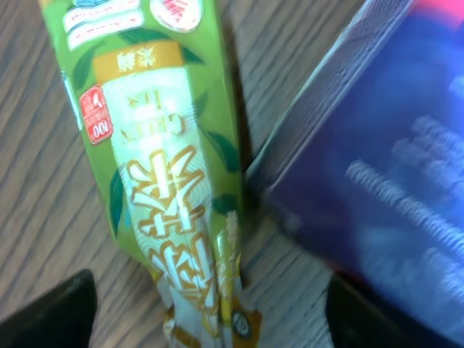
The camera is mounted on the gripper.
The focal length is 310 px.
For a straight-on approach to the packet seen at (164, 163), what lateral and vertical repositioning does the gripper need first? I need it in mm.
14 millimetres left, then 33 millimetres up
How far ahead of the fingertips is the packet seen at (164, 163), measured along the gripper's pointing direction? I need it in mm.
17 millimetres
